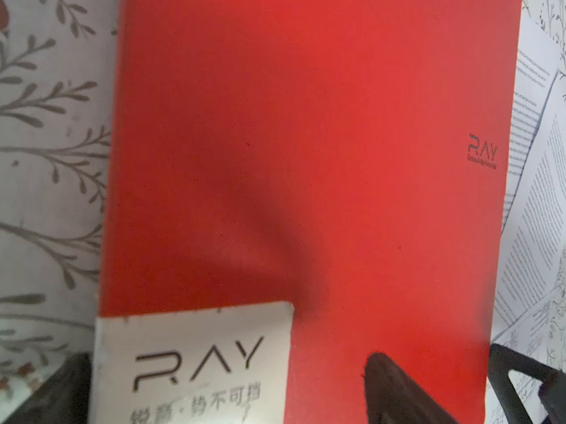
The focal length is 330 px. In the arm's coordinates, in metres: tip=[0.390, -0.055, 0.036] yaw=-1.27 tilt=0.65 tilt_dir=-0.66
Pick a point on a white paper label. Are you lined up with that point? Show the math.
White paper label: pixel (193, 372)
Spot straight below the gripper: (231, 375)
Error right in the picture: about -0.012 m
Error up in the picture: about 0.006 m
Picture right, in the arm's axes = (cos(yaw), sin(yaw)) = (cos(-1.27), sin(-1.27)) = (0.296, -0.955)
Picture up, in the arm's axes = (-sin(yaw), cos(yaw)) = (0.955, 0.296)
Move = error right * picture right + error up * picture up = -0.012 * (0.296, -0.955) + 0.006 * (0.955, 0.296) = (0.002, 0.013) m
Goal = tip + move = (0.390, -0.055) + (0.002, 0.013) = (0.392, -0.042) m
Length of the move = sqrt(0.002^2 + 0.013^2) = 0.013 m
Lined up (within 0.02 m)? 0.013 < 0.02, so yes
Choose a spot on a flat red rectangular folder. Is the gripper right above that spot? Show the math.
Flat red rectangular folder: pixel (299, 97)
Spot straight below the gripper: (231, 375)
Error right in the picture: about 0.028 m
Error up in the picture: about 0.075 m
Picture right, in the arm's axes = (cos(yaw), sin(yaw)) = (cos(-1.27), sin(-1.27)) = (0.296, -0.955)
Picture up, in the arm's axes = (-sin(yaw), cos(yaw)) = (0.955, 0.296)
Move = error right * picture right + error up * picture up = 0.028 * (0.296, -0.955) + 0.075 * (0.955, 0.296) = (0.080, -0.005) m
Goal = tip + move = (0.390, -0.055) + (0.080, -0.005) = (0.470, -0.060) m
Length of the move = sqrt(0.080^2 + (-0.005)^2) = 0.080 m
Lined up (within 0.02 m)? 0.080 >= 0.02, so no
